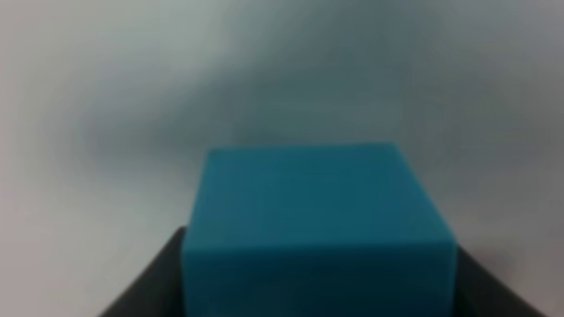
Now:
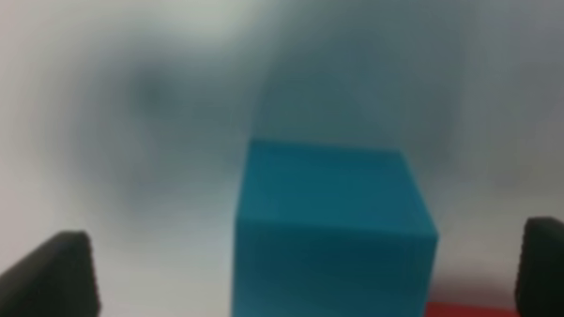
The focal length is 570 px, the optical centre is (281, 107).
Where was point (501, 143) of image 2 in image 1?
[405, 125]
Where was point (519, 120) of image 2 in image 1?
[415, 101]
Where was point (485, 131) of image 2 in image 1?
[388, 117]
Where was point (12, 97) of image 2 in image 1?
out of view
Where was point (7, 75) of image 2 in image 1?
out of view
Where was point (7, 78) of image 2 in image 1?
out of view
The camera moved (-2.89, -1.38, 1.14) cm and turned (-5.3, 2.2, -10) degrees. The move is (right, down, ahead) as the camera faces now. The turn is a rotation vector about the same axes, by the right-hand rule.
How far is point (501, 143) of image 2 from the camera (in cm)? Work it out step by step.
In image 1: (405, 125)
Lens distortion: small
Corrected for the turn = (405, 125) rotated by (5.3, -2.2, 10) degrees = (382, 92)
Disparity in x = 382 − 501 = -119 px
Pixels from centre = 382 − 281 = 101 px
Depth = (focal length × move right − pixels from centre × move ahead) ÷ disparity = (570 × (-2.89) − 101 × 1.14) ÷ (-119) = (-1647.3 − 115.14) ÷ (-119) = -1762.44 ÷ (-119) = 14.8 cm
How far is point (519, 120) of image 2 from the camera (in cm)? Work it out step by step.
In image 1: (415, 101)
Lens distortion: small
Corrected for the turn = (415, 101) rotated by (5.3, -2.2, 10) degrees = (396, 70)
Disparity in x = 396 − 519 = -123 px
Pixels from centre = 396 − 281 = 115 px
Depth = (focal length × move right − pixels from centre × move ahead) ÷ disparity = (570 × (-2.89) − 115 × 1.14) ÷ (-123) = (-1647.3 − 131.1) ÷ (-123) = -1778.4 ÷ (-123) = 14.5 cm
